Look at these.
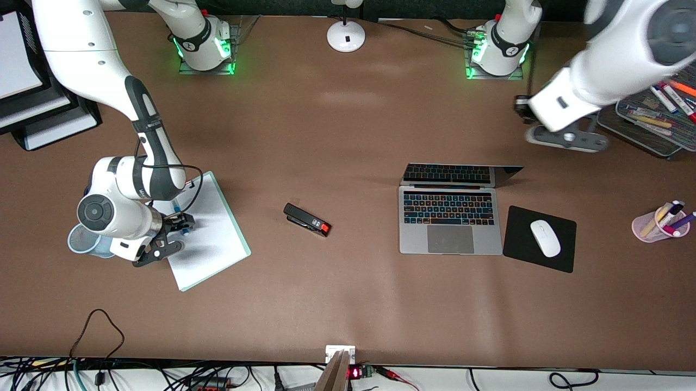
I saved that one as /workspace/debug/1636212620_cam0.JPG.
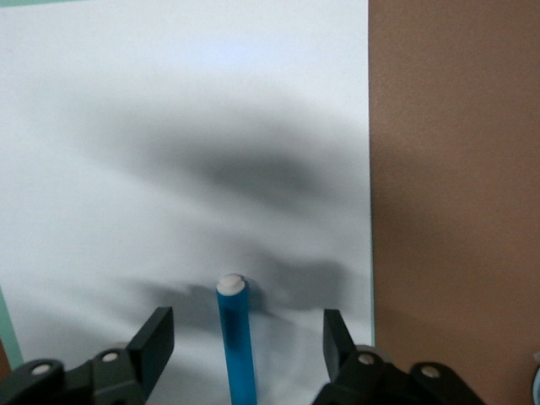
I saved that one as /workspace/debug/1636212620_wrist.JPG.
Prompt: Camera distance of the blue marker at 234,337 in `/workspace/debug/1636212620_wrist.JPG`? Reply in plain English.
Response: I'd say 17.4 centimetres.

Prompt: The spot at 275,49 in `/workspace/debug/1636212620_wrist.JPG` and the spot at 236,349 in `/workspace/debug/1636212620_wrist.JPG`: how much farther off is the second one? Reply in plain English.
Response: It's 2.4 centimetres farther away.

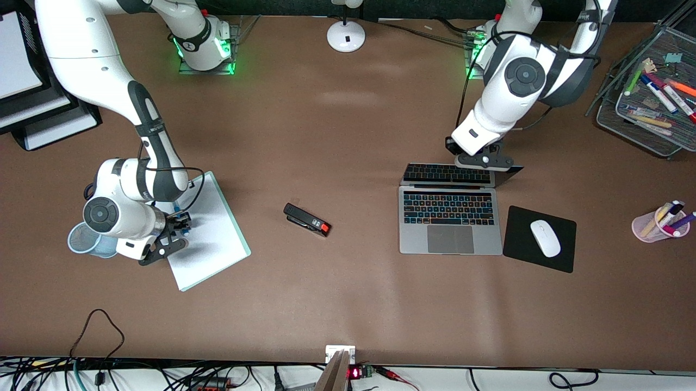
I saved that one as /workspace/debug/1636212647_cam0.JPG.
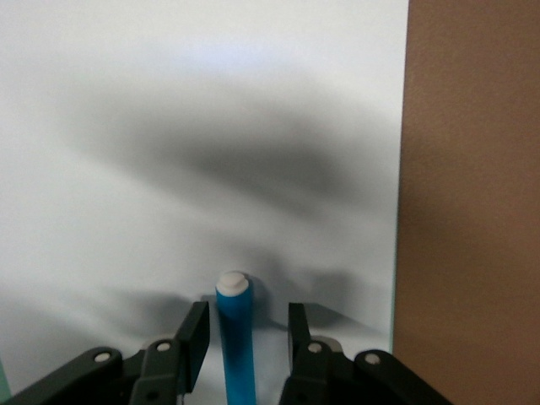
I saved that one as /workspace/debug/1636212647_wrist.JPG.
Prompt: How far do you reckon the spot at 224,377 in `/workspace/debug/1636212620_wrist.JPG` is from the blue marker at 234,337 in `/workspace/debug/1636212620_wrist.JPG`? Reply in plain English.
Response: About 4.3 centimetres, straight-line.

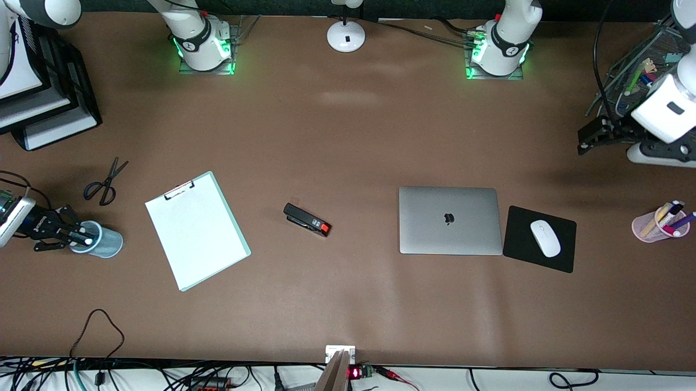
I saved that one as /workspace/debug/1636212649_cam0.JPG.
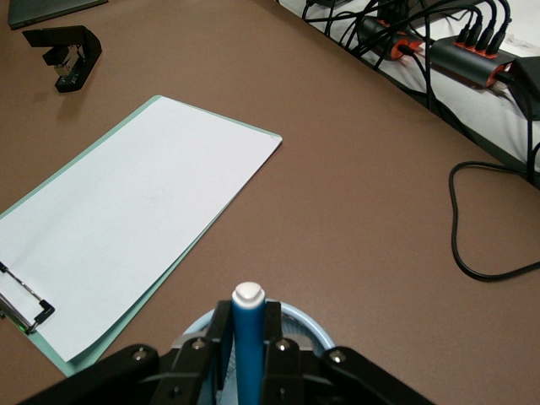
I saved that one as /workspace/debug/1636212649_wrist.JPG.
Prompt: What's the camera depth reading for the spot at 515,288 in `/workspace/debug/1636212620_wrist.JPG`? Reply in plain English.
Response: The depth is 18.4 centimetres.

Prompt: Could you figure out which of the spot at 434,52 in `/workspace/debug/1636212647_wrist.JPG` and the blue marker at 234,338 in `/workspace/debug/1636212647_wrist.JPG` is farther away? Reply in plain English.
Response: That's the blue marker at 234,338 in `/workspace/debug/1636212647_wrist.JPG`.

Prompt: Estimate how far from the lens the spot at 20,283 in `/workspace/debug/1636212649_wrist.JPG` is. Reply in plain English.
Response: 30.0 centimetres, roughly.

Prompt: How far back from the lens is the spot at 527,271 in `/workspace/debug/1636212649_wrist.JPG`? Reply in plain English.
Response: It's 26.2 centimetres away.

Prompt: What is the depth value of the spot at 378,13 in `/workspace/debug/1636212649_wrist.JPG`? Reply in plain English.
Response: Roughly 49.9 centimetres from the viewpoint.

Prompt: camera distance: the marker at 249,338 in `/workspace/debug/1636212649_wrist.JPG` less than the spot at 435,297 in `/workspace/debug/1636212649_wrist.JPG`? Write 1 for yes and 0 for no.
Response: 1

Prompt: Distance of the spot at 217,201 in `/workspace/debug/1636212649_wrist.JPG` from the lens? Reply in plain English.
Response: I'd say 34.1 centimetres.

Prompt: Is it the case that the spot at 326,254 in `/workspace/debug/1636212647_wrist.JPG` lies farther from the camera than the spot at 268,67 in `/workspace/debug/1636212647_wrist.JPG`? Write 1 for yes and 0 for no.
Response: 1

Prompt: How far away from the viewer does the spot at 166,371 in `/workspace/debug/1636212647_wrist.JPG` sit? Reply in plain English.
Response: The depth is 10.1 centimetres.

